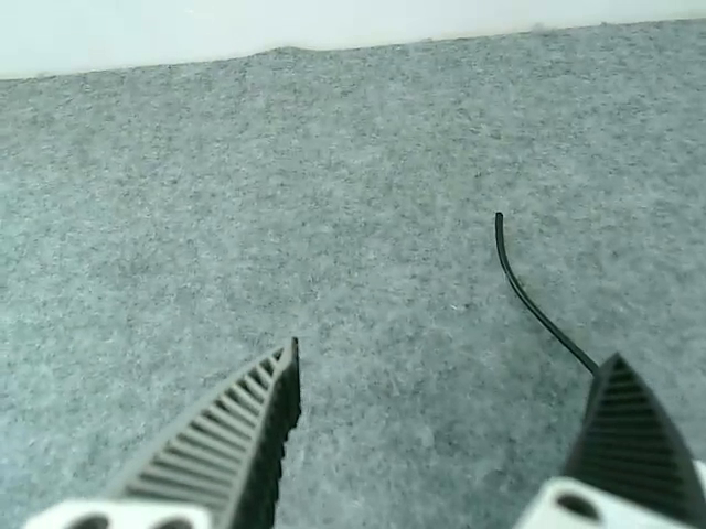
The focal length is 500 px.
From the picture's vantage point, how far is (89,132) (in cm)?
35.5

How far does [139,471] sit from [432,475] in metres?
0.148

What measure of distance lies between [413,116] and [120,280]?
0.205 metres

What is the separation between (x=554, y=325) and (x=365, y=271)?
3.73 inches

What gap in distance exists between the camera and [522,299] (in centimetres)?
23.9

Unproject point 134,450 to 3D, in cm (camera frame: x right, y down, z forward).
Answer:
(-9.7, 8.3, 22.3)

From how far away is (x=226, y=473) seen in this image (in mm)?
82

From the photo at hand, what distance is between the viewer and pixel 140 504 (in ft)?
0.244

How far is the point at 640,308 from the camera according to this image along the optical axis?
0.234 m

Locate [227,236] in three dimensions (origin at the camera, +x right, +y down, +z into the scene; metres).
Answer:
(-0.071, -0.017, 0.286)

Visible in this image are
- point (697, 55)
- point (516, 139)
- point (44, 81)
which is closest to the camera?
point (516, 139)

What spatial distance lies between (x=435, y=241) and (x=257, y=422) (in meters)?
0.190

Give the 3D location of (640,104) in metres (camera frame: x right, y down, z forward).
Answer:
(0.179, -0.100, 0.309)

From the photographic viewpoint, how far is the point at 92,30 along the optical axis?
376 millimetres

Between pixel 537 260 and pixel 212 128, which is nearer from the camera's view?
pixel 537 260

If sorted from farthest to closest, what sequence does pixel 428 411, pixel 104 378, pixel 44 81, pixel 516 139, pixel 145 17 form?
1. pixel 44 81
2. pixel 145 17
3. pixel 516 139
4. pixel 104 378
5. pixel 428 411

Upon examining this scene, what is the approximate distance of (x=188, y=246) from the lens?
286 millimetres

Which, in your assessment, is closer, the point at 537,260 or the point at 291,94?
the point at 537,260

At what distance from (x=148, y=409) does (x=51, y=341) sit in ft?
0.239

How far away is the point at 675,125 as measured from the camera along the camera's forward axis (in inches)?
11.66

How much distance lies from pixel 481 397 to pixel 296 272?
0.371 feet

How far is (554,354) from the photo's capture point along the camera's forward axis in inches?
8.89

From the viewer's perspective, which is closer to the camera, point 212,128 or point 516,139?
point 516,139
